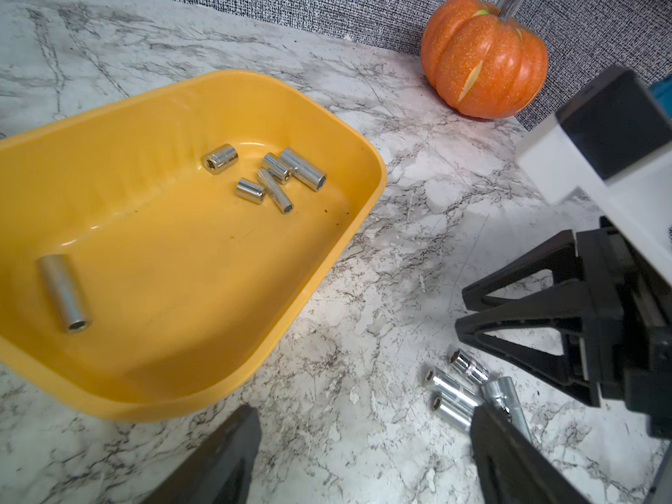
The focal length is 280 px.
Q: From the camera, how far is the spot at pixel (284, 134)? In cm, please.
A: 28
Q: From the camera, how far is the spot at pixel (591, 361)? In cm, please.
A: 12
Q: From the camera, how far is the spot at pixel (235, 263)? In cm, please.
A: 21
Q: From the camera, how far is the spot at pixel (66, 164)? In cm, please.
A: 17
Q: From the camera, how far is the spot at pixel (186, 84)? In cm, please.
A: 21
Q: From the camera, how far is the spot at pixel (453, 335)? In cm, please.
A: 24
